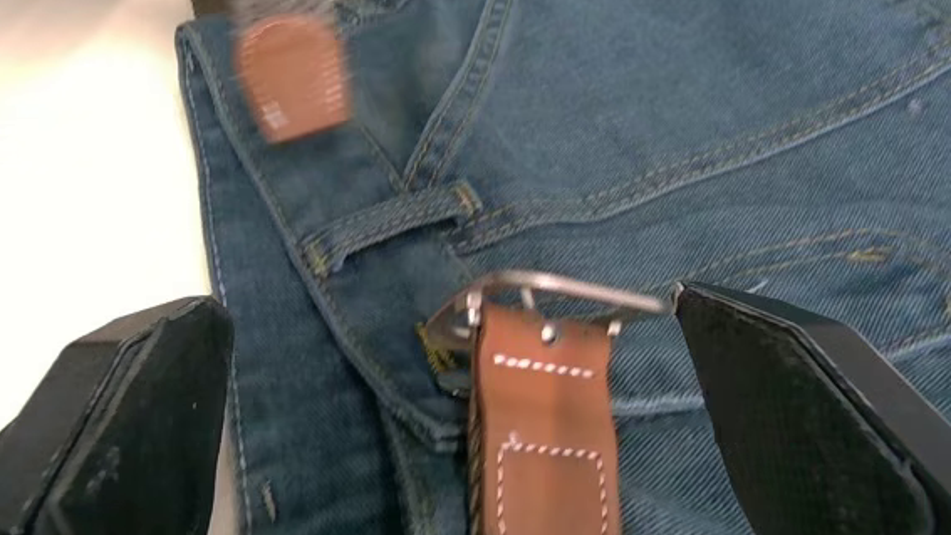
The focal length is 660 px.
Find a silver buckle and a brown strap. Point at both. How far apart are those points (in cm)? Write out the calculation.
Silver buckle: at (453, 326), depth: about 14.3 cm
Brown strap: at (542, 435), depth: about 12.2 cm
Offset across the image: about 2.4 cm
Depth offset = 14.3 - 12.2 = 2.1 cm
Total distance = sqrt(offset across the image^2 + depth offset^2) = sqrt(2.4^2 + 2.1^2) = 3.2 cm
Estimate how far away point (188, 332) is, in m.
0.083
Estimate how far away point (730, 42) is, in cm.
24.5
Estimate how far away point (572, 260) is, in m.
0.190
